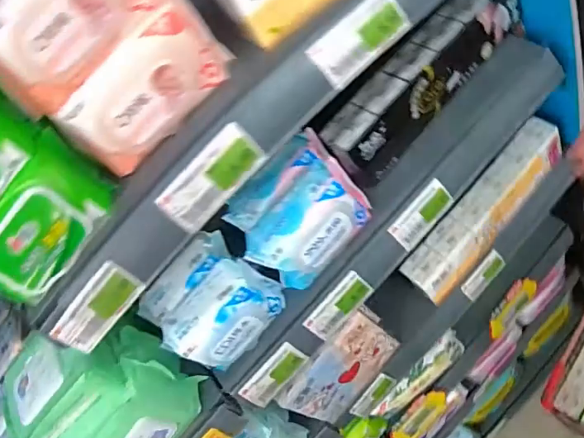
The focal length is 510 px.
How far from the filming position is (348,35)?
360mm

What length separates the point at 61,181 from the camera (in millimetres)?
341

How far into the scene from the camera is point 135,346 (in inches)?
20.55

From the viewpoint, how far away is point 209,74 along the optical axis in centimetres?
36.4

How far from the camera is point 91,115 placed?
330 mm

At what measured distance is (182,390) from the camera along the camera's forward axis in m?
0.518

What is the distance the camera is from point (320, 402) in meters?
0.642
